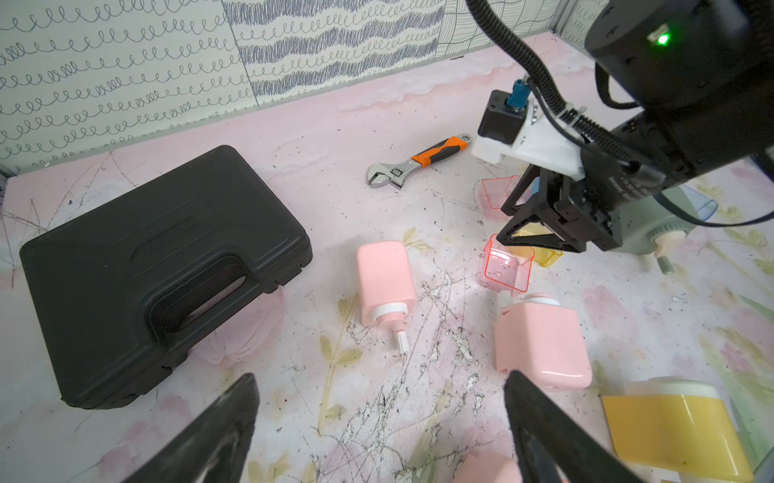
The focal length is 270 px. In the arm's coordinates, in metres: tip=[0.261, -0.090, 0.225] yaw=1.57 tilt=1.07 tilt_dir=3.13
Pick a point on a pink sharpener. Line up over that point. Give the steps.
Pink sharpener: at (385, 276)
Where the gripper would land: (376, 416)
Offset right in the picture ≈ 0.007 m
Offset up in the picture ≈ 0.105 m
Picture right, in the arm's axes = (cos(yaw), sin(yaw)) = (cos(1.57), sin(1.57)) = (0.001, 1.000)
Picture up, in the arm's axes = (-sin(yaw), cos(yaw)) = (-1.000, 0.001)
Move = offset right × picture right + offset up × picture up = 0.007 × (0.001, 1.000) + 0.105 × (-1.000, 0.001) = (-0.105, 0.007) m
Goal = tip + move = (0.261, -0.090) + (-0.105, 0.007) = (0.156, -0.083) m
Length of the move = √((-0.105)² + 0.007²) = 0.105 m
Lined up already (within 0.02 m)? 0.105 ≥ 0.02, so no
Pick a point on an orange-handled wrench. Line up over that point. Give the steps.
Orange-handled wrench: at (418, 161)
Where the gripper would land: (376, 416)
Offset right in the picture ≈ 0.063 m
Offset up in the picture ≈ 0.321 m
Picture right, in the arm's axes = (cos(yaw), sin(yaw)) = (cos(1.57), sin(1.57)) = (0.001, 1.000)
Picture up, in the arm's axes = (-sin(yaw), cos(yaw)) = (-1.000, 0.001)
Move = offset right × picture right + offset up × picture up = 0.063 × (0.001, 1.000) + 0.321 × (-1.000, 0.001) = (-0.321, 0.063) m
Goal = tip + move = (0.261, -0.090) + (-0.321, 0.063) = (-0.060, -0.027) m
Length of the move = √((-0.321)² + 0.063²) = 0.327 m
Lined up already (within 0.02 m)? 0.327 ≥ 0.02, so no
